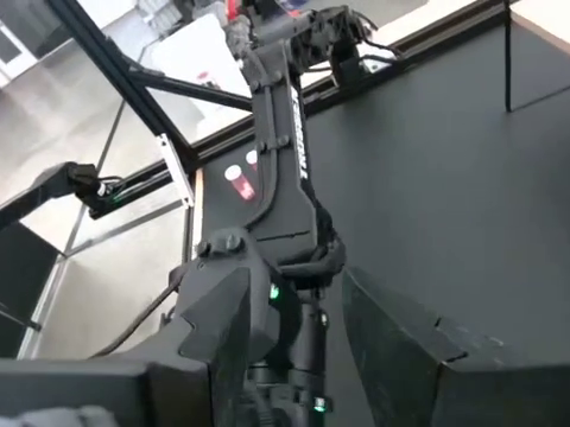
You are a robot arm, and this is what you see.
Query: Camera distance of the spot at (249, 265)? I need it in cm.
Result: That's 23 cm.
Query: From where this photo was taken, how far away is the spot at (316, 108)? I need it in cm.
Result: Roughly 74 cm.
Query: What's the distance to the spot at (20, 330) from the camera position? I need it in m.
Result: Roughly 2.09 m.
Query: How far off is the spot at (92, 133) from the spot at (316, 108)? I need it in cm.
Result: Around 346 cm, point to point.
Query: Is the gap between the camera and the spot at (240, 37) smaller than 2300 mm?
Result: no
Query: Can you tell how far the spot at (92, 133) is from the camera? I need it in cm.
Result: It's roughly 356 cm from the lens.
